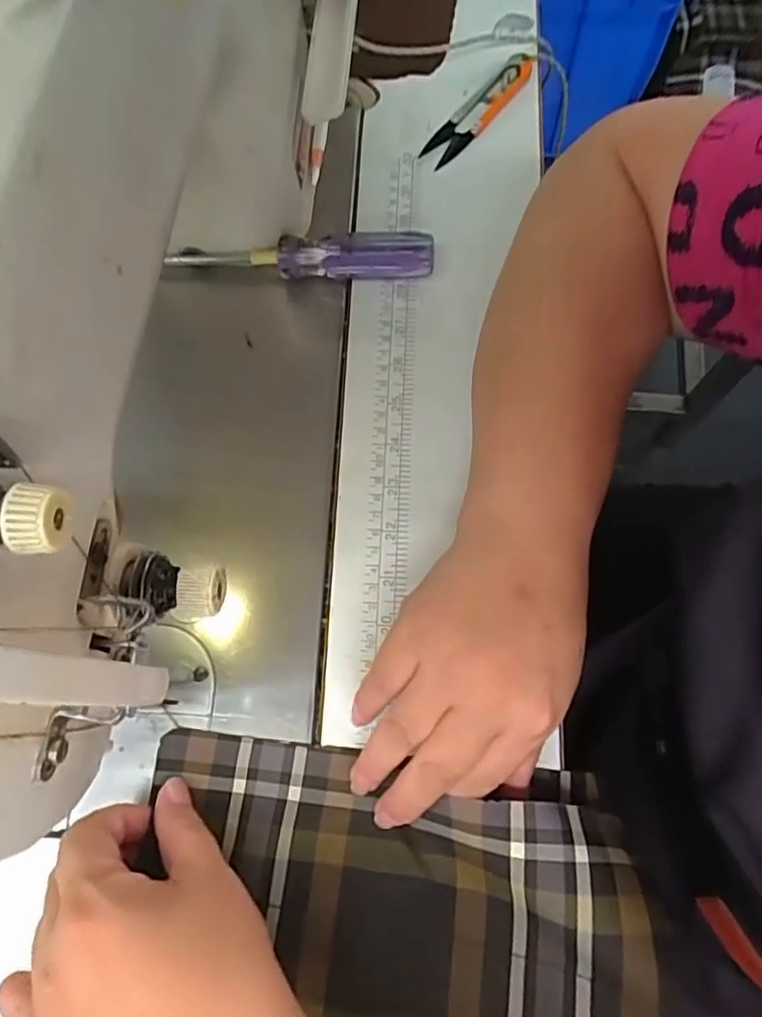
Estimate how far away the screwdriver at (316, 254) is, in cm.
37.8
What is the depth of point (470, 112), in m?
0.41
